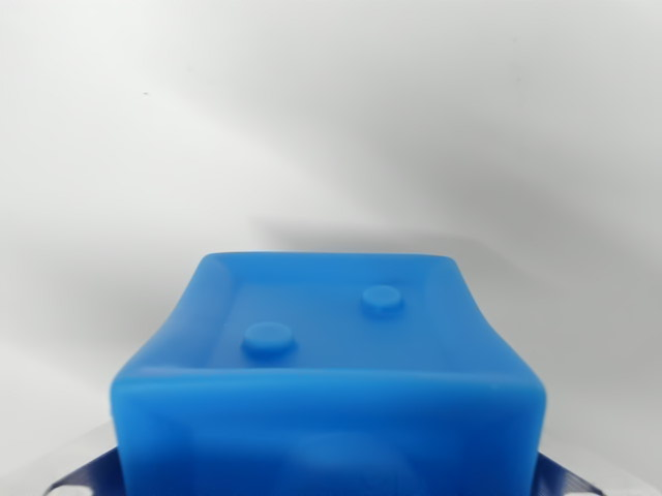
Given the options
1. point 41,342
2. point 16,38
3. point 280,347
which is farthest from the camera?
point 41,342

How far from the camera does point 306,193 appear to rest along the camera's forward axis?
0.142 metres

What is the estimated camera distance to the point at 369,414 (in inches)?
2.75

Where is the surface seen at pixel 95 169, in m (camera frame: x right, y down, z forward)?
(-0.065, -0.021, 0.140)

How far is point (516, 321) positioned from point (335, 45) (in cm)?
9.1

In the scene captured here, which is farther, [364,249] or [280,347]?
[364,249]

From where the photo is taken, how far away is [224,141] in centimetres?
13.8

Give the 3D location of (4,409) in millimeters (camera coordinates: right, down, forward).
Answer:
(-102, 49, 161)

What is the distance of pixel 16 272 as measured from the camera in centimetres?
14.8

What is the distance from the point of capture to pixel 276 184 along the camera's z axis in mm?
141

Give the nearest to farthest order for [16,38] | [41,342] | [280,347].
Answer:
[280,347] < [16,38] < [41,342]

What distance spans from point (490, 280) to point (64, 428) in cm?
13.6

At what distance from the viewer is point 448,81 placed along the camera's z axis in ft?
0.437

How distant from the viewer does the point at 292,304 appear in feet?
0.302

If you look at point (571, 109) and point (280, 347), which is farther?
point (571, 109)

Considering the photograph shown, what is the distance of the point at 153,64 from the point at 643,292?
0.146 metres

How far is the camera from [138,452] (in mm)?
73

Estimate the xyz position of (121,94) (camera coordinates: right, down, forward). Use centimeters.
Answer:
(-5.6, -4.0, 13.4)

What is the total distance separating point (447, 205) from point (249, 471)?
91 mm

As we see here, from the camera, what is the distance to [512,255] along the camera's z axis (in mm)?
147

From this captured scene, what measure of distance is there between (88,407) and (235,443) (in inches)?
4.35
